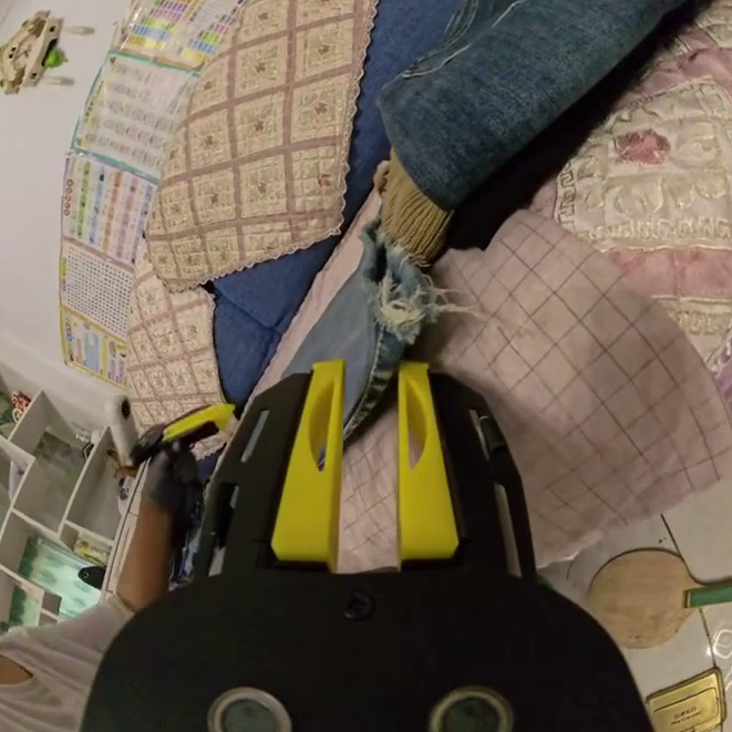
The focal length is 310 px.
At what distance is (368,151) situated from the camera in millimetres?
736

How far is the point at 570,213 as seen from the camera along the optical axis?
0.19 m

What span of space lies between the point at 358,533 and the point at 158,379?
62.21 inches

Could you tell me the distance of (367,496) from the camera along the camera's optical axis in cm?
31.3

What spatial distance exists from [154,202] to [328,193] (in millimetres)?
784

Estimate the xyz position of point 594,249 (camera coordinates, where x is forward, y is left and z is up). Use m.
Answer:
(0.166, -0.152, 0.079)

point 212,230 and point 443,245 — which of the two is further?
point 212,230

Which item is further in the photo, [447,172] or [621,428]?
[447,172]

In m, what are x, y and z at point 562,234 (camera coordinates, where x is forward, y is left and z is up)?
(0.186, -0.140, 0.096)

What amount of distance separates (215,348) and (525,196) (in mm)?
1298

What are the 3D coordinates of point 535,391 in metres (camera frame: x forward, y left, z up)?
(0.198, -0.118, -0.018)

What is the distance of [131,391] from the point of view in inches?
64.73

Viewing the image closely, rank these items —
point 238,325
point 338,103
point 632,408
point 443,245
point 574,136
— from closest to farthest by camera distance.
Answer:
point 632,408, point 574,136, point 443,245, point 338,103, point 238,325

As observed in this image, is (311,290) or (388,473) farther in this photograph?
(311,290)

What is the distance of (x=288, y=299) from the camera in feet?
3.60

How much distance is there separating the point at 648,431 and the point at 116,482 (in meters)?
3.35

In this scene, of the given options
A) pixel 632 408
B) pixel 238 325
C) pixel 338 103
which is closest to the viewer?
pixel 632 408

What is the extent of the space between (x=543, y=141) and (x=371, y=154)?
691mm

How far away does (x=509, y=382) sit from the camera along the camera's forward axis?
211 mm

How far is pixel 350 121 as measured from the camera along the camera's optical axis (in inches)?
26.82

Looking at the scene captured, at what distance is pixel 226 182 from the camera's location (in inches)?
34.33

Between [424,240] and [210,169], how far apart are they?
969mm

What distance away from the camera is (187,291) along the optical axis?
3.974 feet
